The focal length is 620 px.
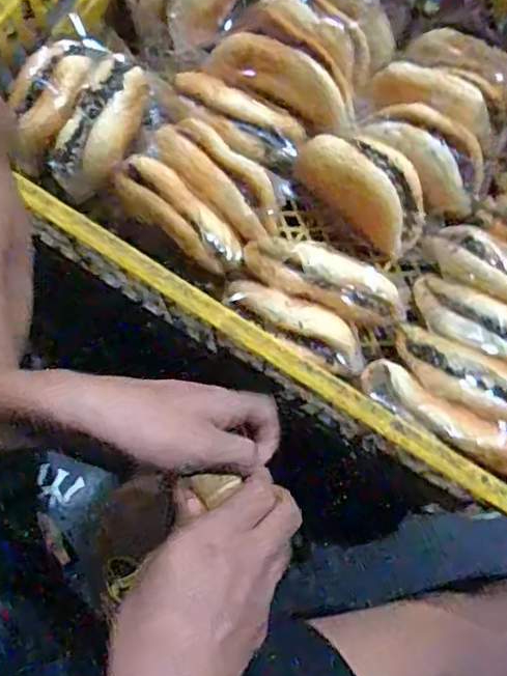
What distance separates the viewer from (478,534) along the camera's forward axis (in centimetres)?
82.7

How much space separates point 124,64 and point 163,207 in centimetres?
14.8

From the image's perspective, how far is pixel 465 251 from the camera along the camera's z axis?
0.590 m

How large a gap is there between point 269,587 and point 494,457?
0.951 feet

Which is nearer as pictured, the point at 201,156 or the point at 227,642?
the point at 227,642

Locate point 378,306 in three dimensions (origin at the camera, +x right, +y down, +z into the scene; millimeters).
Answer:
(111, -27, 558)

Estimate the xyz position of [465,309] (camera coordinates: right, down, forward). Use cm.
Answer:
(19.5, -2.5, 58.5)

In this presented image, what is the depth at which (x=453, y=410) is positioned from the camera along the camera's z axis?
0.545 metres

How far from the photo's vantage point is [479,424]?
1.749ft

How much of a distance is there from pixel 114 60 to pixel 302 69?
182 mm

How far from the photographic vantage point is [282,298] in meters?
0.557

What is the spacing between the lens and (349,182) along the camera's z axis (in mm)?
632

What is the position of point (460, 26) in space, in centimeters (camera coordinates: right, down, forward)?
(20.4, -30.6, 63.7)

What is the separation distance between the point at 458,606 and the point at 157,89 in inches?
22.97

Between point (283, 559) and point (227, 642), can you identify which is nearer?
point (227, 642)

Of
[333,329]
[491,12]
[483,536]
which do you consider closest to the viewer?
[333,329]

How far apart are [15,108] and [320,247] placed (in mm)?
319

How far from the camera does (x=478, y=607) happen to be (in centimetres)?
58.0

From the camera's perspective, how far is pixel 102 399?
315mm

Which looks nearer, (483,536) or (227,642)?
(227,642)

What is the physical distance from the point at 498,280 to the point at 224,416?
34.9cm

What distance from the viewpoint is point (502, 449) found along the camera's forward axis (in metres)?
0.519

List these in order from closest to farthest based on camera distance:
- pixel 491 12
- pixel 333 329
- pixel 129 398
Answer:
1. pixel 129 398
2. pixel 333 329
3. pixel 491 12
